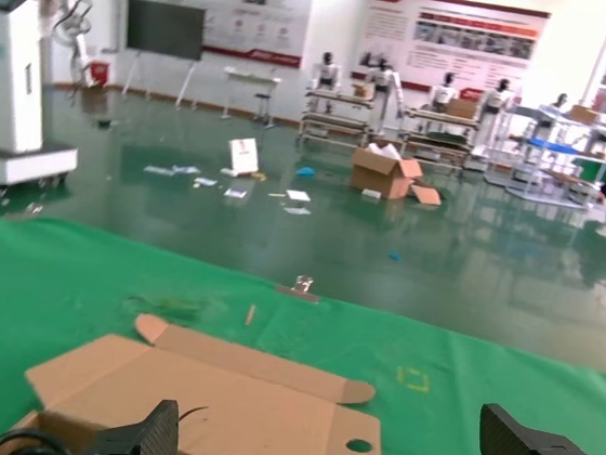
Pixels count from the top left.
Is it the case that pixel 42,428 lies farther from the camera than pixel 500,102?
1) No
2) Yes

1

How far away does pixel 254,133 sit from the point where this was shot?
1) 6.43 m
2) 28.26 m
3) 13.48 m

1

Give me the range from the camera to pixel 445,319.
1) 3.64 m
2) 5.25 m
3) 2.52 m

3

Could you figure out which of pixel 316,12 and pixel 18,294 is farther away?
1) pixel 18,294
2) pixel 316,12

2

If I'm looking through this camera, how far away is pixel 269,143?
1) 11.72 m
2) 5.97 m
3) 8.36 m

2

